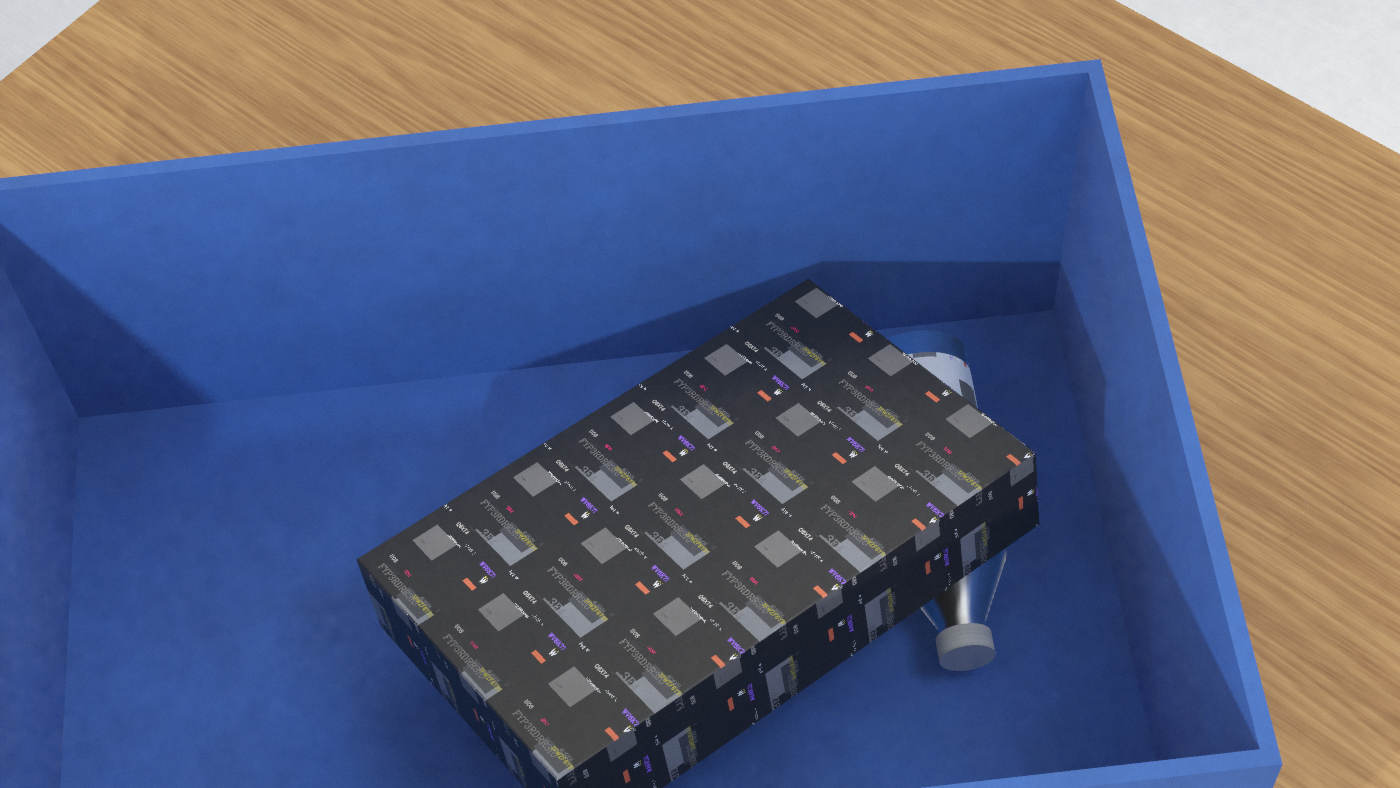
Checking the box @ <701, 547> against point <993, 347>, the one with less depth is the box @ <701, 547>.
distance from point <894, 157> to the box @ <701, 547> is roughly 0.24 meters
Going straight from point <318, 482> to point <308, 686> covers 0.13 meters.
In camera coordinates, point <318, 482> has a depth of 1.35 meters.
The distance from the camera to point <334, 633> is 1.30 meters.
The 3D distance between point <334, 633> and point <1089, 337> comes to 0.45 meters.
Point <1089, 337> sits 1.29 meters from the camera.
